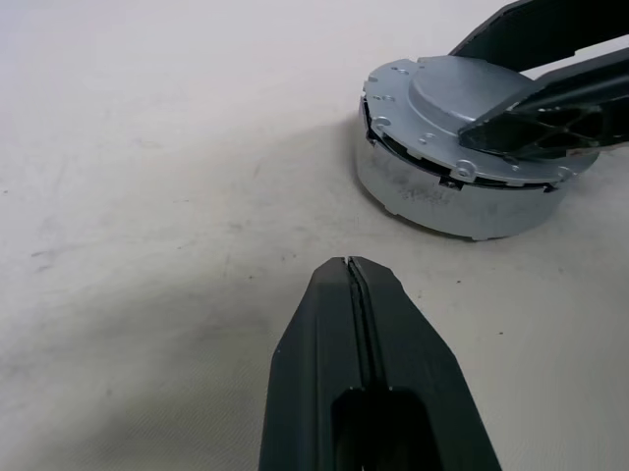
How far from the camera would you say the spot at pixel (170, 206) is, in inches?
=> 5.7 in
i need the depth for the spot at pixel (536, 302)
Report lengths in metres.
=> 0.121 m
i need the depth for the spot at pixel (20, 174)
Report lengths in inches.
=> 6.1 in
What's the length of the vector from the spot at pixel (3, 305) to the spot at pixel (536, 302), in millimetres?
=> 164 mm
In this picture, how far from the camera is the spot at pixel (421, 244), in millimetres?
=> 136 mm
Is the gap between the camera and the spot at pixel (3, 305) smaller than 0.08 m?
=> no
